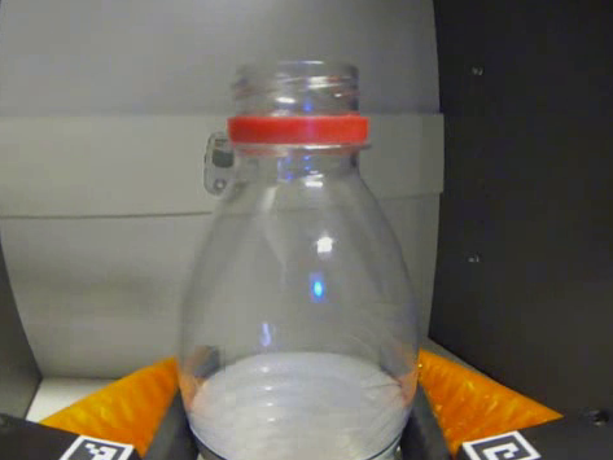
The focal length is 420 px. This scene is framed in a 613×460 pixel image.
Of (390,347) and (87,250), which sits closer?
(390,347)

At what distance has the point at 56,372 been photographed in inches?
11.52

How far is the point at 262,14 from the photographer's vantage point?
262 millimetres

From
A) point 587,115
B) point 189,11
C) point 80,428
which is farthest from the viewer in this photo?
point 189,11

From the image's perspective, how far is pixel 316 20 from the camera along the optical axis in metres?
0.275

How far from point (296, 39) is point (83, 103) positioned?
16.4 cm

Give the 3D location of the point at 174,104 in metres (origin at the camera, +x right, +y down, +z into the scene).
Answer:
(-0.091, -0.095, 0.261)

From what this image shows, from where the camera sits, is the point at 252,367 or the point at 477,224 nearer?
the point at 252,367

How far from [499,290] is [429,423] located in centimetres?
22.9

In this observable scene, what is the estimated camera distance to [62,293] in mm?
272

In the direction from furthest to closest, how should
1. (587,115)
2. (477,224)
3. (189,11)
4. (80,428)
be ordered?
1. (477,224)
2. (189,11)
3. (587,115)
4. (80,428)

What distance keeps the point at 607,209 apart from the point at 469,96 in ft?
0.501

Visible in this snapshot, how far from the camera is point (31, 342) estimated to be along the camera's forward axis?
27.8 centimetres

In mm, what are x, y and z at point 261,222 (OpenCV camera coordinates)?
(-10, -2, 89)

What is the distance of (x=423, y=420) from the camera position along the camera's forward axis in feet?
0.316

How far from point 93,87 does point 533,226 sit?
318mm

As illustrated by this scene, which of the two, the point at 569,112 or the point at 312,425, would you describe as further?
the point at 569,112

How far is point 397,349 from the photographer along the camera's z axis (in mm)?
95

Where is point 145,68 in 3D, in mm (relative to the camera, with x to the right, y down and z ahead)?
(-111, -123, 248)

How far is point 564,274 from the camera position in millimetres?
228

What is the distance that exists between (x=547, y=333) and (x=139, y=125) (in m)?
0.323

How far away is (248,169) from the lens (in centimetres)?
9.2

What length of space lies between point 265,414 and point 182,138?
0.226m
